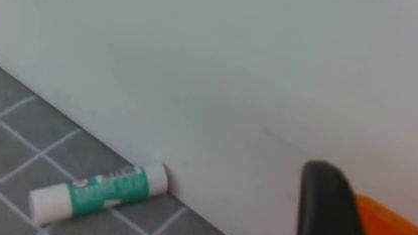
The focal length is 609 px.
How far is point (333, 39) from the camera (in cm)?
26.3
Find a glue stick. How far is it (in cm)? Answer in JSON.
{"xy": [99, 192], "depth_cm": 36.2}
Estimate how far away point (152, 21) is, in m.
0.33
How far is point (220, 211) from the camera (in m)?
0.36
